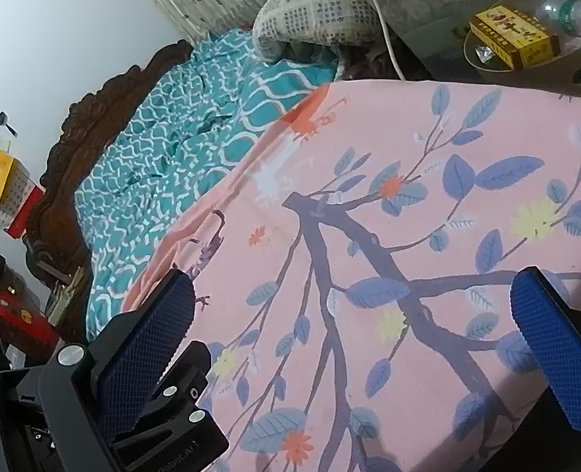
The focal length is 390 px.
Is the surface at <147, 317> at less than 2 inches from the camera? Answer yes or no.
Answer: No
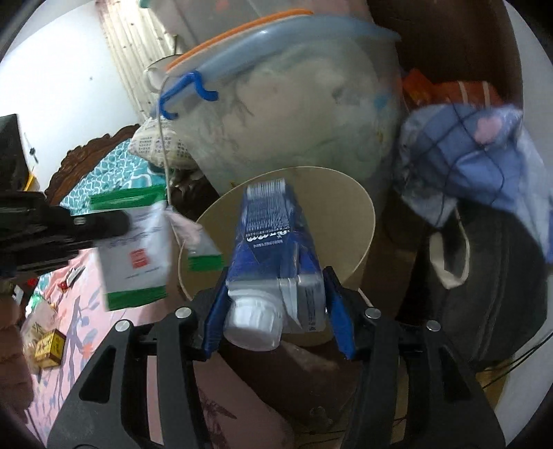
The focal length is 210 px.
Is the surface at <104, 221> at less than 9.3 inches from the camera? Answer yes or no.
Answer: Yes
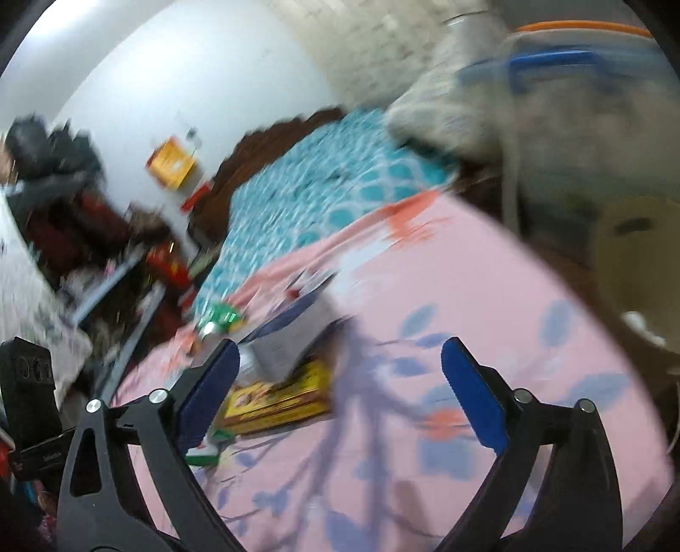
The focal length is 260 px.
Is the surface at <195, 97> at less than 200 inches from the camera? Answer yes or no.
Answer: Yes
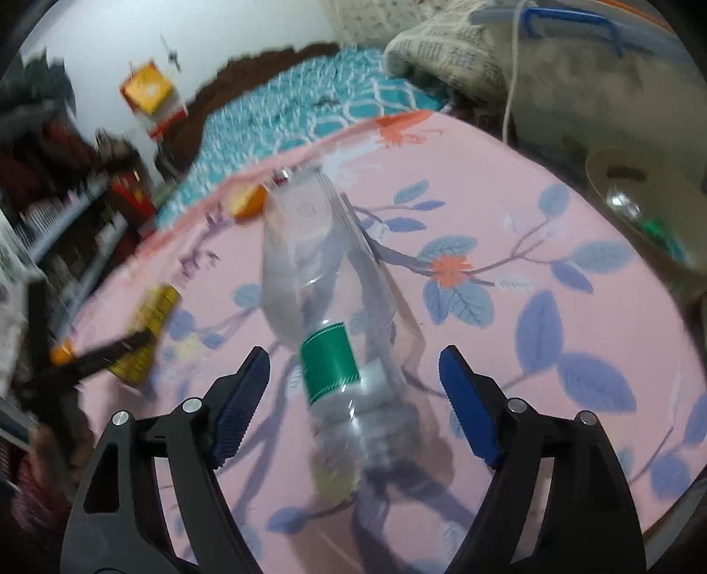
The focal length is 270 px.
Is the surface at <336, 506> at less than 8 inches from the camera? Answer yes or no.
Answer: Yes
